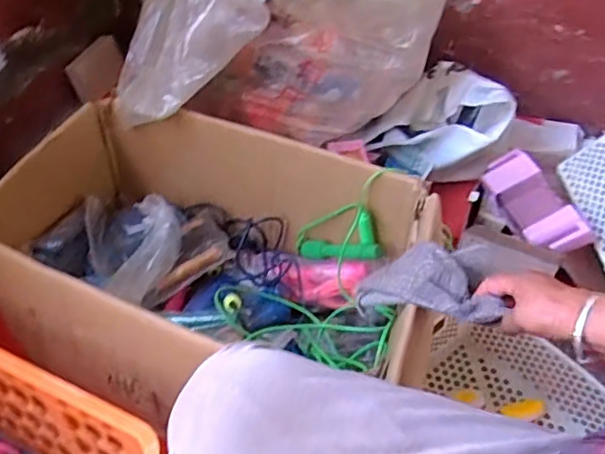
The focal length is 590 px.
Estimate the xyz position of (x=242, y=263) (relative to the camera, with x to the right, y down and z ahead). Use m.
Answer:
(-0.096, 0.058, 0.939)

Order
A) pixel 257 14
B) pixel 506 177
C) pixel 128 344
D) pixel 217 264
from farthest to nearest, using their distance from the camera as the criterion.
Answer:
pixel 506 177 > pixel 217 264 > pixel 257 14 > pixel 128 344

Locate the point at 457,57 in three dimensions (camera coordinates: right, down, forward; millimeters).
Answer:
(325, -358, 1247)

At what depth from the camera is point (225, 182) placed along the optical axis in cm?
94.3

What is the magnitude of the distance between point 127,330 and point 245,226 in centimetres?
34.1

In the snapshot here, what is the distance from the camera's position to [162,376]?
2.201ft

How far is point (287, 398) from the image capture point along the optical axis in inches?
15.51

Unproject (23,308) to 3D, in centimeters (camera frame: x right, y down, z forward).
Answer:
(-35.1, 10.3, 72.4)

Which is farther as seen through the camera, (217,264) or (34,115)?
(34,115)

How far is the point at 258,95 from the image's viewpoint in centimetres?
98.3

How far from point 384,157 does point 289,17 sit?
0.377m

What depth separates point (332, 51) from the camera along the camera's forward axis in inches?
35.57

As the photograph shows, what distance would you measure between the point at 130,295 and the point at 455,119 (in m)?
0.651

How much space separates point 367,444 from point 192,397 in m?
0.119

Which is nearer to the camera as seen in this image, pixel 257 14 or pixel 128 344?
pixel 128 344

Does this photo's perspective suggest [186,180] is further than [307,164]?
Yes

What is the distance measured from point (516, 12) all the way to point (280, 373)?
0.985 meters

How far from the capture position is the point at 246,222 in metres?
0.952

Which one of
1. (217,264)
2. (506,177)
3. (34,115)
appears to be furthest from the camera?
(34,115)

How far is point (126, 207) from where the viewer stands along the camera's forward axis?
3.306 ft

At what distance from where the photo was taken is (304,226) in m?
0.925

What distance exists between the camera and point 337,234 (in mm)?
912

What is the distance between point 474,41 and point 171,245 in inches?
29.77
